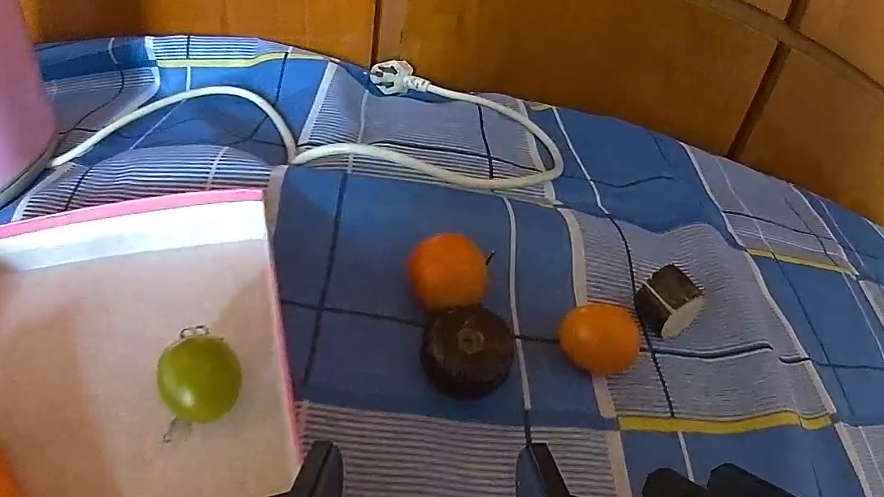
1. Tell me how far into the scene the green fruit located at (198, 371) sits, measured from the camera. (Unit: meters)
About 0.163 m
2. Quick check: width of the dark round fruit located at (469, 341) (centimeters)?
About 4.1 cm
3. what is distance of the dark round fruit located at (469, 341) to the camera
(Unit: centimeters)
About 20.7 cm
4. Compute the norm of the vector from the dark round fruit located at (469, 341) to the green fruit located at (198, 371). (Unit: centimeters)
About 10.8 cm
